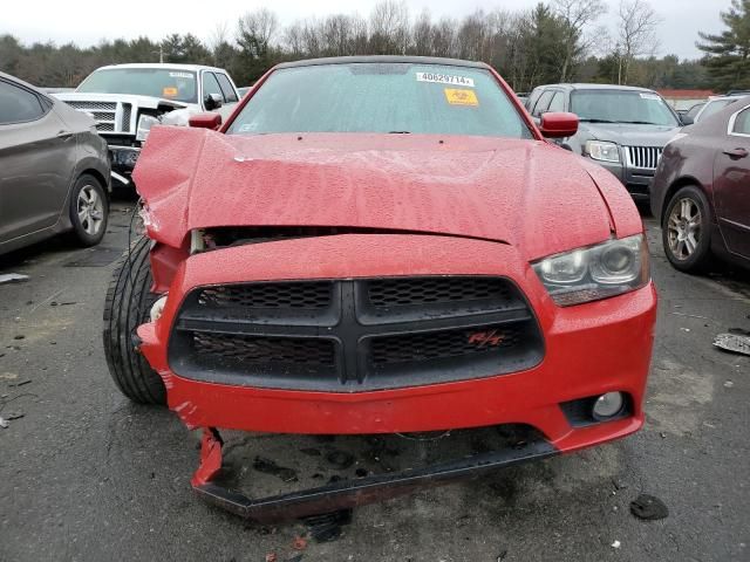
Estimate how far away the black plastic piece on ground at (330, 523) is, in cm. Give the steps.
Edge pixels: (303, 523), (352, 513)
Actual span ≈ 17.4 cm
Apparent span = √((352 - 303)² + (523 - 513)²) = 50 px
Focal length ≈ 590 px
Depth = focal length × actual span / apparent span = 590 × 17.4 / 50 = 205.3 cm
